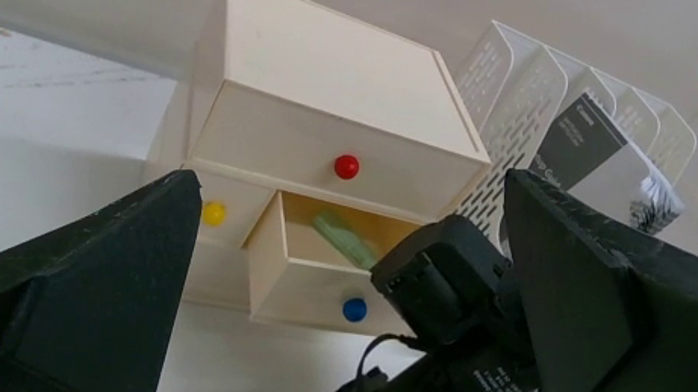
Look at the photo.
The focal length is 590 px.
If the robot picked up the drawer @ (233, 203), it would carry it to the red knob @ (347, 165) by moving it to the right in the frame.
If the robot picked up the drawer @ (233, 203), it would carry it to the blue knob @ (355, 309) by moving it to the right in the frame.
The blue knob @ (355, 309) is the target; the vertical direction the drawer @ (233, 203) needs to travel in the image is down.
